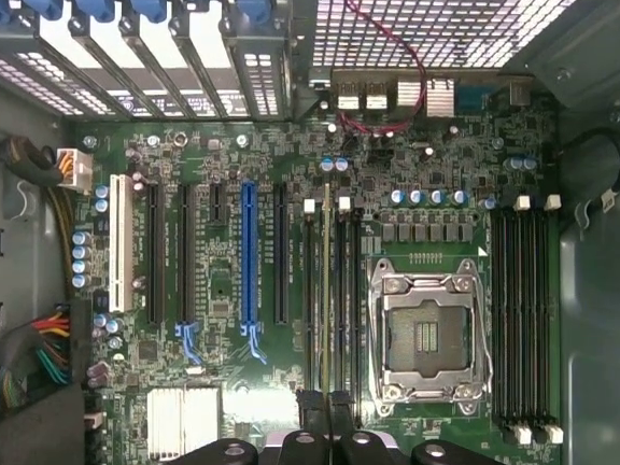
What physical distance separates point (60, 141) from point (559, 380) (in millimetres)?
366

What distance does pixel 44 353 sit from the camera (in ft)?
0.76

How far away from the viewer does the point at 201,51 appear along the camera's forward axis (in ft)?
0.62

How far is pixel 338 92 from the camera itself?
27.1 centimetres

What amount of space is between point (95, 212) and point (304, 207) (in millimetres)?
138

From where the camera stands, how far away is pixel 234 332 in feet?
0.90

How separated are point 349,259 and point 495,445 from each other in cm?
15.8

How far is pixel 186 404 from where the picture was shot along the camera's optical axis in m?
0.26

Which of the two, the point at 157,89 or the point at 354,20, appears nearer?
the point at 354,20

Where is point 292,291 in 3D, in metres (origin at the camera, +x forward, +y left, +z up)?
(0.278, 0.012, -0.039)

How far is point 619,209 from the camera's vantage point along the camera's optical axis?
238 mm

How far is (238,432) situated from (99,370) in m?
0.10

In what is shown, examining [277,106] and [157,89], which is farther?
[277,106]

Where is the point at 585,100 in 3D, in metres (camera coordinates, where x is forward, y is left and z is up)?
(0.230, -0.148, 0.071)

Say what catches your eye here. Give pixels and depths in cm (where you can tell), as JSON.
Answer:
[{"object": "ram", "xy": [326, 286]}, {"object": "CPU socket", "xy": [425, 328], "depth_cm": 27.7}, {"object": "motherboard", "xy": [220, 276], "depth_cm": 27.7}]

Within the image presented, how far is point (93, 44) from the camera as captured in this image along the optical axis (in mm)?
182

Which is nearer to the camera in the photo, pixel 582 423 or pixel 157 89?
pixel 157 89

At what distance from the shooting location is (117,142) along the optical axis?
280 mm
